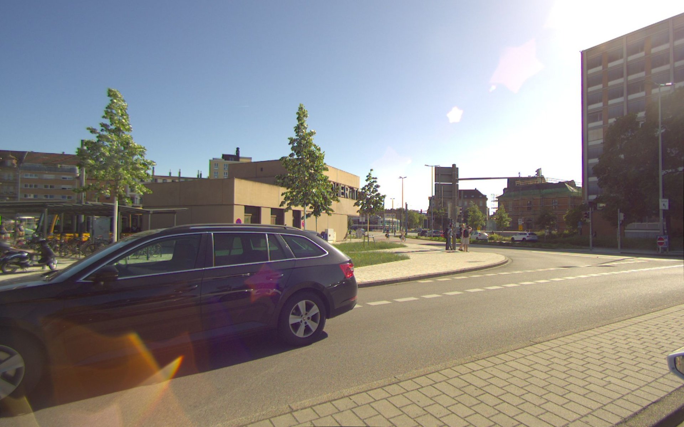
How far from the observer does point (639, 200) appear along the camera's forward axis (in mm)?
43126

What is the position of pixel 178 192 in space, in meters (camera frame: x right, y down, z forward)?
(-11.93, -1.65, 25.24)

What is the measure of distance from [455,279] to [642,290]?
4056 millimetres

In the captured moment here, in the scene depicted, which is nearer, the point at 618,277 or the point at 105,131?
the point at 618,277

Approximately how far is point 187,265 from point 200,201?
861 inches

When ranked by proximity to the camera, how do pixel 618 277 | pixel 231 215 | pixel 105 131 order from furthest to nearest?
pixel 231 215 → pixel 105 131 → pixel 618 277

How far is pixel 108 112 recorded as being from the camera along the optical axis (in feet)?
37.4

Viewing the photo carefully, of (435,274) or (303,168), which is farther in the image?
(303,168)

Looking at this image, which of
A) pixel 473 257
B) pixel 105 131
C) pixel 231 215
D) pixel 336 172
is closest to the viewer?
pixel 105 131

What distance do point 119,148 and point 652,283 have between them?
1588 centimetres

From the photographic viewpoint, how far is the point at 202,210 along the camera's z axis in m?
24.3

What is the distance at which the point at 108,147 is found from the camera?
35.5ft

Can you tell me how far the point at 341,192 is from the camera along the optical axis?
39.0 m

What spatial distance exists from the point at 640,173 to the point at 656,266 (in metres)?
37.8

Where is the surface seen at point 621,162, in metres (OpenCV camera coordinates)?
(39.38, -7.30, 49.82)

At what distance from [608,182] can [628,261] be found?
127ft

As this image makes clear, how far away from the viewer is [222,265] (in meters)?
4.22

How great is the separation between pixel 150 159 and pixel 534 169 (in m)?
28.0

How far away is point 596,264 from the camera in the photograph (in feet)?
44.5

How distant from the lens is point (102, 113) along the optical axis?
11.1 metres

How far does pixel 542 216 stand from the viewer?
51.9 meters

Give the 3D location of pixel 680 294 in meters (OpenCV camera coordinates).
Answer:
(7.08, 1.58, 7.40)

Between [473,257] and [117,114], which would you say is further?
[473,257]
